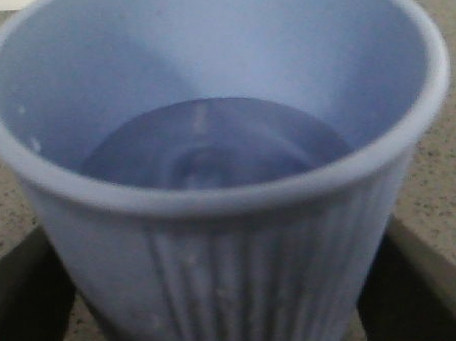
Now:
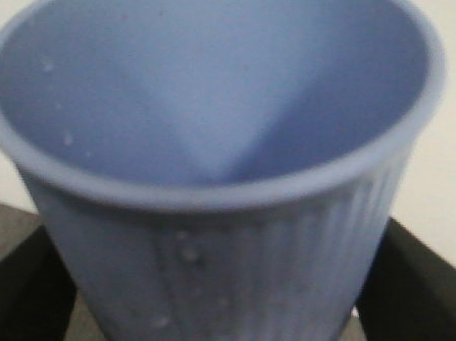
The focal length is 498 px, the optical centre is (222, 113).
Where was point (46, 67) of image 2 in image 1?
moved
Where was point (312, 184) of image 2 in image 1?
moved
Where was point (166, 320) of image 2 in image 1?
moved
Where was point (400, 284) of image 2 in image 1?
on the gripper
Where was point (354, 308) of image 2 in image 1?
on the gripper
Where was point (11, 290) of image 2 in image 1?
on the gripper
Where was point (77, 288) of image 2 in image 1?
on the gripper
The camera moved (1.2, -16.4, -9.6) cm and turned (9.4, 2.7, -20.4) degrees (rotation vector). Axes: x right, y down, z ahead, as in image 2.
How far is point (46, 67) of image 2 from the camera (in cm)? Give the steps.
Match in image 1: it moved, so can't triangulate
Depth ≈ 10.4 cm
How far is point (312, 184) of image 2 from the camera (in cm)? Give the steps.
Match in image 1: it moved, so can't triangulate
Depth ≈ 6.5 cm
